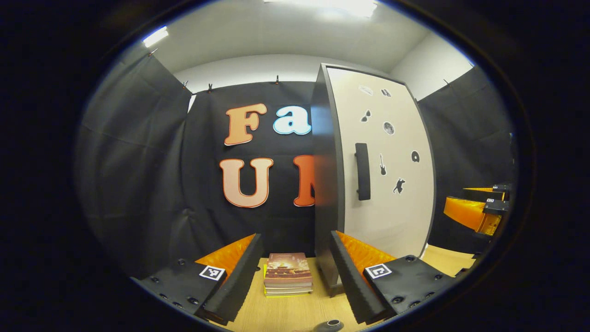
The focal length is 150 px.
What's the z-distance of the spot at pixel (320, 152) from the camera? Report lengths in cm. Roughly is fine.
About 53 cm.
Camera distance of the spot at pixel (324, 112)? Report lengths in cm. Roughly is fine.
The spot at pixel (324, 112) sits about 44 cm away.
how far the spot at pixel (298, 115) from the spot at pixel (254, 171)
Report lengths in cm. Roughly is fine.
47 cm or so.
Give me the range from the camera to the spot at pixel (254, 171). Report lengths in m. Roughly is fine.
The camera is 0.79 m from the spot at pixel (254, 171).
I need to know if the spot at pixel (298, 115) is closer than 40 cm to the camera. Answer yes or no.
no
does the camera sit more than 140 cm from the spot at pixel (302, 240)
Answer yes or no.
no
